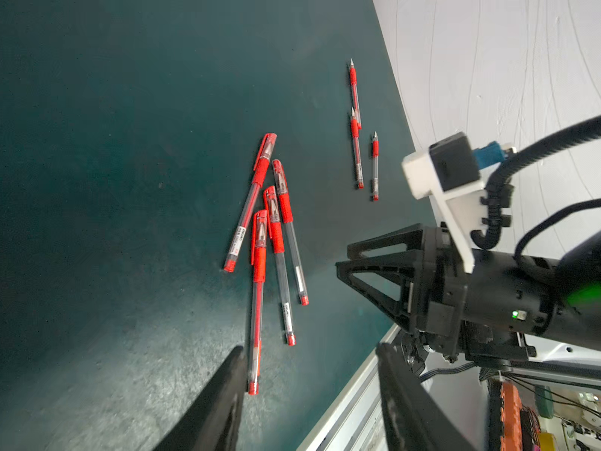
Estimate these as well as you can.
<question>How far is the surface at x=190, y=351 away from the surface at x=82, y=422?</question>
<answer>5.9 cm</answer>
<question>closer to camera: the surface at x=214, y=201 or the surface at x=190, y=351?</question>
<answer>The surface at x=190, y=351</answer>
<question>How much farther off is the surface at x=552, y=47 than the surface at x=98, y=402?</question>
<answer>30.9 cm</answer>
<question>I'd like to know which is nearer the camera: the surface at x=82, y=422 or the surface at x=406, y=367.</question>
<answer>The surface at x=406, y=367</answer>
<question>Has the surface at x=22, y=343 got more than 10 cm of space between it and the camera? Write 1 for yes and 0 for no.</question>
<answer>1</answer>
